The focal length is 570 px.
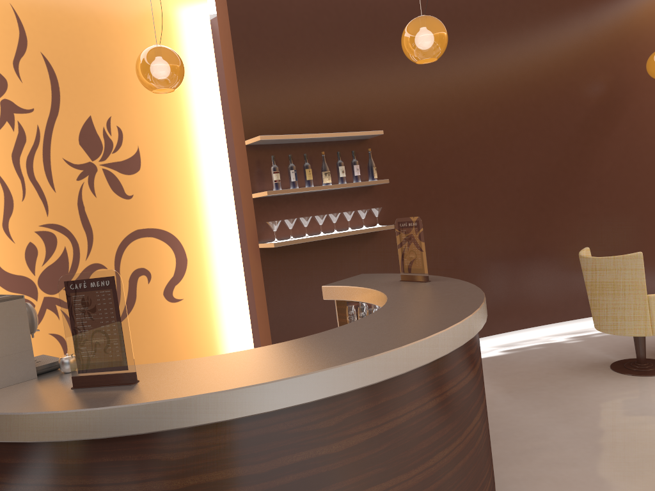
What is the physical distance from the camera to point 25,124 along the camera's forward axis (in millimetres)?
4262

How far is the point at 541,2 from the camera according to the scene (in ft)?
19.5

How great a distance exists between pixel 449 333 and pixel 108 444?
131cm

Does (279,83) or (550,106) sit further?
(550,106)

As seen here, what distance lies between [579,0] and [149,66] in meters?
4.79

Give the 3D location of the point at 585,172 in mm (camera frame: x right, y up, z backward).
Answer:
(2785, 783, -6121)

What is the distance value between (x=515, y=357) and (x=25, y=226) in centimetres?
440

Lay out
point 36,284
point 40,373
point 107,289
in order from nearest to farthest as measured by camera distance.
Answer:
1. point 107,289
2. point 40,373
3. point 36,284

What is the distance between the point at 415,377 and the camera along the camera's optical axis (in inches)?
86.1

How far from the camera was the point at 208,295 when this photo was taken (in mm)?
5298

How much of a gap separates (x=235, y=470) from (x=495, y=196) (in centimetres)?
470

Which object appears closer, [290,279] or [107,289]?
[107,289]

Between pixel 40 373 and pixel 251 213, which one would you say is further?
pixel 251 213

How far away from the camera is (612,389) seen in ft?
14.2

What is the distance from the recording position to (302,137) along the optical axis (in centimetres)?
476

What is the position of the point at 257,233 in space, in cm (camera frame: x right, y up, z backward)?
(-59, 10, -477)

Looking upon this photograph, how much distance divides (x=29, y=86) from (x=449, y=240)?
156 inches

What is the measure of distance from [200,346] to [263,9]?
3.03 m

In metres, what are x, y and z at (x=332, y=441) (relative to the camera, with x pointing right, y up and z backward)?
(0.02, -0.68, -1.98)

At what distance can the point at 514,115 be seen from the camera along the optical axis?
19.5 ft

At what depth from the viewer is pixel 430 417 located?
88.3 inches

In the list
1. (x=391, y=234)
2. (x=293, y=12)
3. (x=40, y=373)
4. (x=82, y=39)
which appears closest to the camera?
(x=40, y=373)

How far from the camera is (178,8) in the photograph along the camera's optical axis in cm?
519
